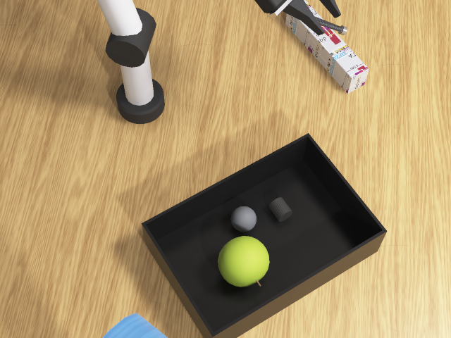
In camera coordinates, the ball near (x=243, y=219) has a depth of 1.123 metres.
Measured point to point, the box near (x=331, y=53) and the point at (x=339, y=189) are 0.266 metres apart.
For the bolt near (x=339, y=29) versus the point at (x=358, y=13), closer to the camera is the bolt near (x=339, y=29).
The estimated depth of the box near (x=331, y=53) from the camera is 1.276 metres.
